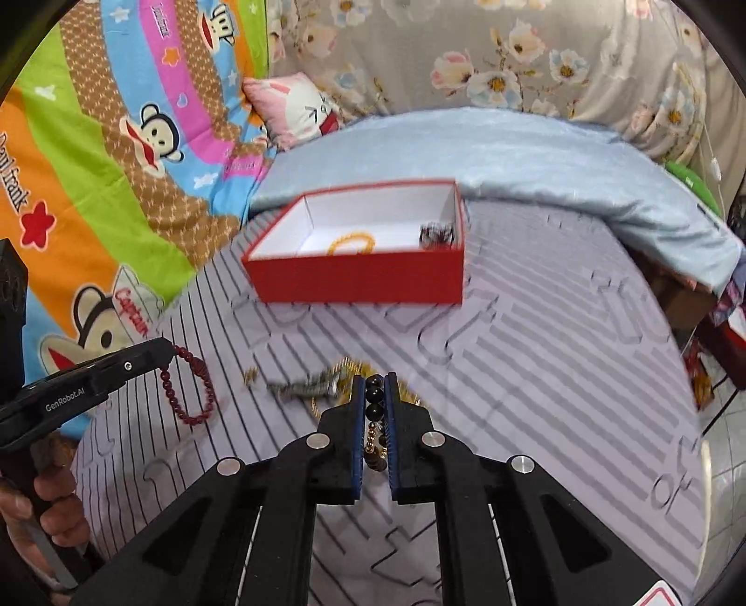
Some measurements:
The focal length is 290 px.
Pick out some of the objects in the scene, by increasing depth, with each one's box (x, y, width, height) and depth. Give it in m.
- yellow bracelet: [327, 232, 48, 23], 0.380 m
- red box: [242, 180, 222, 124], 0.383 m
- pink cat pillow: [243, 73, 97, 78], 0.829 m

